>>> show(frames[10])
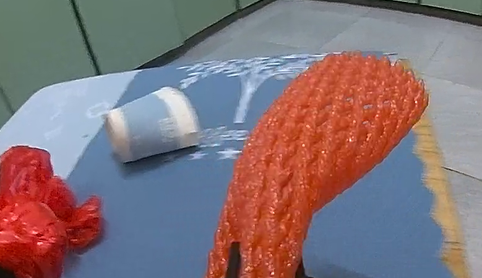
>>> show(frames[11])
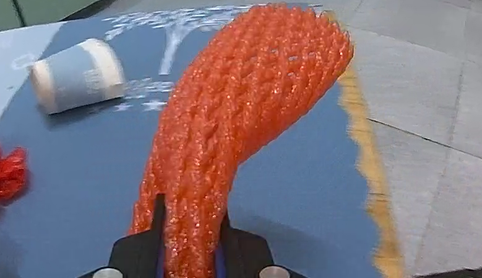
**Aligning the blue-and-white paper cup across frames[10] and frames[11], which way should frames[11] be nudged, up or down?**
Down.

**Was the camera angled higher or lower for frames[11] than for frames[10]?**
Lower.

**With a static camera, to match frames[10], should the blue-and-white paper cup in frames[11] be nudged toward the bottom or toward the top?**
Toward the bottom.

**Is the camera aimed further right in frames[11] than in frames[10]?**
Yes.

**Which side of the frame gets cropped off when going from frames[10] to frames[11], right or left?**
Left.

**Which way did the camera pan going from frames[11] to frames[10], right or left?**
Left.

